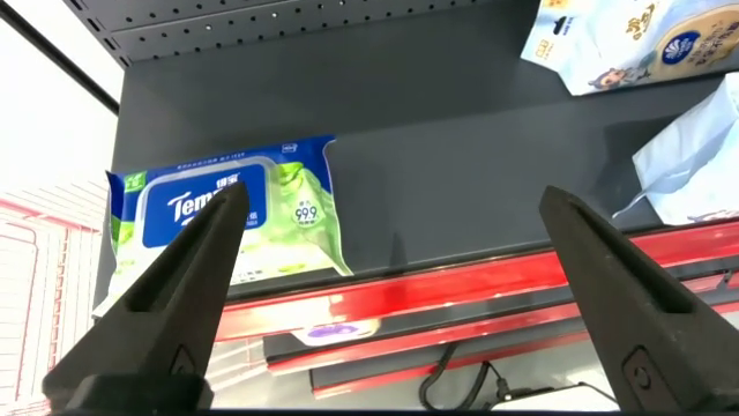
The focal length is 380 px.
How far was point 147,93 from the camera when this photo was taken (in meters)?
0.419

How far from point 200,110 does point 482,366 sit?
1.027 metres

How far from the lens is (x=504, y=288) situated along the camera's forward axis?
32.5 cm

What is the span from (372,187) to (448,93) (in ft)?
0.427

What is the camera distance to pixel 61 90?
0.748 m

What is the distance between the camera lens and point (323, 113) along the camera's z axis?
38.4 centimetres

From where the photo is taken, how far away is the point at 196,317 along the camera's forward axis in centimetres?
8.7

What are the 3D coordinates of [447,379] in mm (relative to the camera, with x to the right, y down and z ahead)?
(237, 489, 1121)

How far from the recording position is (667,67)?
346 millimetres

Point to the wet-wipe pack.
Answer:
(256, 213)

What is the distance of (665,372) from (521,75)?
14.62 inches

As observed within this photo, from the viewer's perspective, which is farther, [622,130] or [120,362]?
[622,130]

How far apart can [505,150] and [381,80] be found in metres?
0.145

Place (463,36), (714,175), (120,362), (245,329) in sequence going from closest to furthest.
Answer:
(120,362) < (714,175) < (245,329) < (463,36)

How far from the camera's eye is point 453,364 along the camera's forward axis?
1.075 meters

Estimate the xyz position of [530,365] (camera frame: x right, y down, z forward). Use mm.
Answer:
(488, 455, 1134)

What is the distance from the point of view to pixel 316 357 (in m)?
0.694

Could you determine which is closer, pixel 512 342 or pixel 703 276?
pixel 703 276
